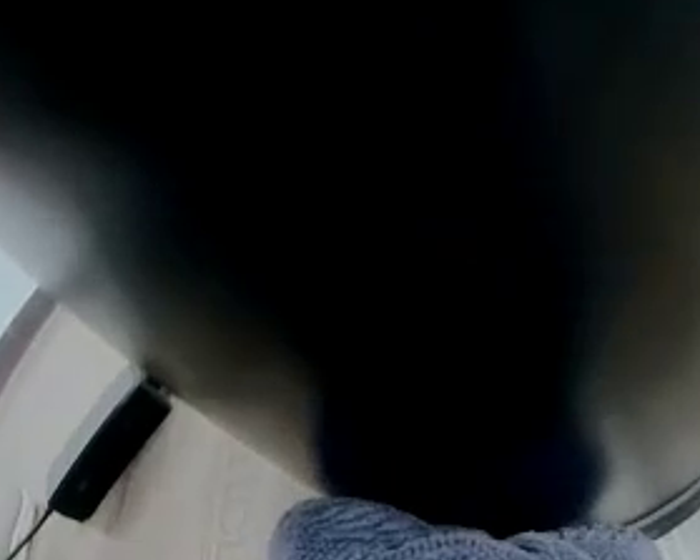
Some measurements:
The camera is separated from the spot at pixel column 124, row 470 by 0.252 meters.
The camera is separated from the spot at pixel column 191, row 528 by 0.175 meters.
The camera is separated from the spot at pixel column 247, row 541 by 0.150 meters.
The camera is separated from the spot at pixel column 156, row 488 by 0.216 meters.
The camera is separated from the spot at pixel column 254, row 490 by 0.171 meters.
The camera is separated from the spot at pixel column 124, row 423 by 0.252 meters.
